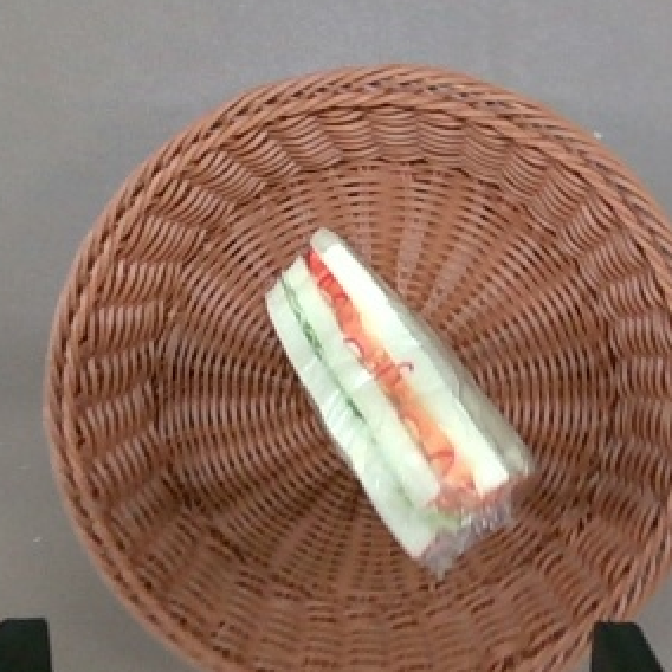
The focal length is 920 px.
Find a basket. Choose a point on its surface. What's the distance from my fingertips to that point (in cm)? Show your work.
Where the fingertips would meet: pixel (328, 635), depth ≈ 16.3 cm
Basket: pixel (181, 545), depth ≈ 44.0 cm
Forward = object depth - fingertip depth = 44.0 - 16.3 = 27.7 cm
Right of the fingertips ≈ -9.2 cm
Down from the fingertips ≈ 4.6 cm
Total distance = √(forward² + right² + down²) = √(27.7² + (-9.2)² + 4.6²) = 29.5 cm
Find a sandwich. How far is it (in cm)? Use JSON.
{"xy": [396, 386], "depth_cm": 35.2}
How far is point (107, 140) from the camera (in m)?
0.43
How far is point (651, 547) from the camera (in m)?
0.41
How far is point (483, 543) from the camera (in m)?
0.45
